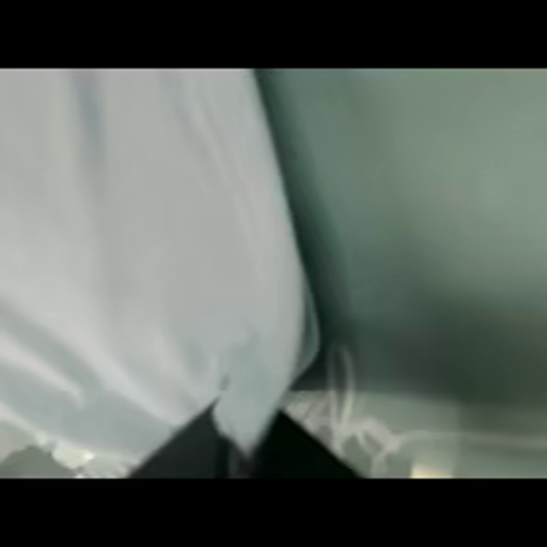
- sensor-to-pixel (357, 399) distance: 6.4 inches
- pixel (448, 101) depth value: 4.0 inches
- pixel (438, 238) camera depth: 4.6 inches
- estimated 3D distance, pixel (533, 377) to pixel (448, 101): 2.6 inches
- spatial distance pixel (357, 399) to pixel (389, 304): 1.6 inches
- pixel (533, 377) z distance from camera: 5.0 inches
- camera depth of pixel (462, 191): 4.3 inches
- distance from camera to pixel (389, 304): 5.3 inches
